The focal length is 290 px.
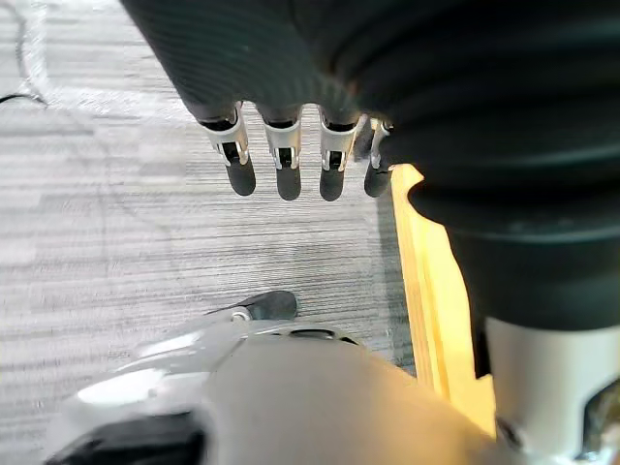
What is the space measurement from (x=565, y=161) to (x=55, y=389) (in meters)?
0.71

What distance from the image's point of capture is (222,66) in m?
0.07

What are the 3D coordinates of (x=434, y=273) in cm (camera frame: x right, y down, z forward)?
(18.0, 4.7, 45.5)

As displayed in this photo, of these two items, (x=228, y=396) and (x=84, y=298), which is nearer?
(x=228, y=396)

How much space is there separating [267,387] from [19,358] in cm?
66.0

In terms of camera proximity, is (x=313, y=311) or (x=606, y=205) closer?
(x=606, y=205)

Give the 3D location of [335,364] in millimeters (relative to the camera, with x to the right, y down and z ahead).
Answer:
(5, 39, 94)

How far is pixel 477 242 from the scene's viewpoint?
0.179ft

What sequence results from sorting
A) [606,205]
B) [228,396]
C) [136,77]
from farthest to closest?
[136,77] > [228,396] > [606,205]

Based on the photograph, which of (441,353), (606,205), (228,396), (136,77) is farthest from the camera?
(136,77)

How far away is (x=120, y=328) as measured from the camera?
53.6 cm

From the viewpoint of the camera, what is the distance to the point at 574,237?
0.146 ft

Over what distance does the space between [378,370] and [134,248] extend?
605mm

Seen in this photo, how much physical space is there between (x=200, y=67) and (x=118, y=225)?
605mm

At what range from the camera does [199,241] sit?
1.928 feet

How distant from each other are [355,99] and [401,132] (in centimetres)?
1.6

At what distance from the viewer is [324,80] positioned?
7.6 centimetres

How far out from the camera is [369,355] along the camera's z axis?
10.2 centimetres

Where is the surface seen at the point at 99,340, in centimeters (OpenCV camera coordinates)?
(-39.2, 17.4, 52.6)

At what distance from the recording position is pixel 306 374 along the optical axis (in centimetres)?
9.2

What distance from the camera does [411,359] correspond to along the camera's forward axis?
62.8 centimetres

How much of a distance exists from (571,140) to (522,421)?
0.179 ft
